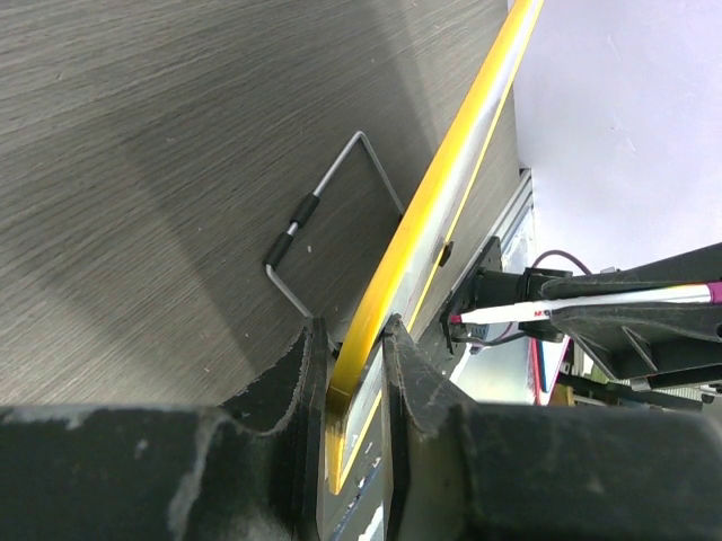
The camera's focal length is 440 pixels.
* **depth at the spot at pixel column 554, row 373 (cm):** 105.4
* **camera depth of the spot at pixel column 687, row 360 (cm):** 24.0
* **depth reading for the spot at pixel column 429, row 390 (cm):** 8.6
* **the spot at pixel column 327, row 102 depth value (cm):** 32.6
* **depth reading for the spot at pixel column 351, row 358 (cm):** 11.2
